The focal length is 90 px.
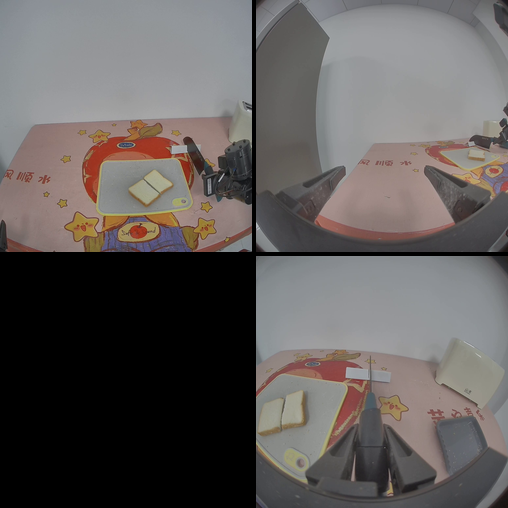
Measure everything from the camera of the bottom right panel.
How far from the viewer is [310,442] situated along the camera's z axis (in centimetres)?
7.9

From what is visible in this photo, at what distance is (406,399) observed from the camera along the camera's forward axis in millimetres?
192

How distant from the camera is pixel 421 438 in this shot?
0.123 m

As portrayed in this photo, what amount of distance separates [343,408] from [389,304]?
1.348ft

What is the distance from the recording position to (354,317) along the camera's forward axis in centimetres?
30.2

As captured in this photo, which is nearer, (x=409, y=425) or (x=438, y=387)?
(x=409, y=425)

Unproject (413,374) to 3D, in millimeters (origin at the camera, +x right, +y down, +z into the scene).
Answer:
(110, -26, 291)

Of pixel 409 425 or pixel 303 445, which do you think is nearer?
pixel 303 445

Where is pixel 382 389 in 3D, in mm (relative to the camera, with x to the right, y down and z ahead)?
(2, 17, 204)

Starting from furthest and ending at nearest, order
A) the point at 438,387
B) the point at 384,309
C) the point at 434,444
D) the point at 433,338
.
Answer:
the point at 433,338 → the point at 384,309 → the point at 438,387 → the point at 434,444

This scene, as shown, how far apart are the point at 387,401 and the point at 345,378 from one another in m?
0.122

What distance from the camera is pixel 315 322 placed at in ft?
0.925

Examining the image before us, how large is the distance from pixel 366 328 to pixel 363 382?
0.878 feet

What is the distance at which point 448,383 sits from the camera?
247mm

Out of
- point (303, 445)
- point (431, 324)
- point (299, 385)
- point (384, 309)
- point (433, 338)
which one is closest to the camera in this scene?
point (303, 445)

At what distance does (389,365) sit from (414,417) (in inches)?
8.01

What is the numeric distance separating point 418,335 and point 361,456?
456 mm

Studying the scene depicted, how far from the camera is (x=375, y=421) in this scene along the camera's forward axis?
0.243 feet

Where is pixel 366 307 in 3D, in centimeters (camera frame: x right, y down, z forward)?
(-5.6, -31.1, 28.1)

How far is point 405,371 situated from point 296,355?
0.494m

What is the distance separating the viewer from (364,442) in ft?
0.196

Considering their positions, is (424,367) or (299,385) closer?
(299,385)

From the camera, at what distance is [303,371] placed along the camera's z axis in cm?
20.1
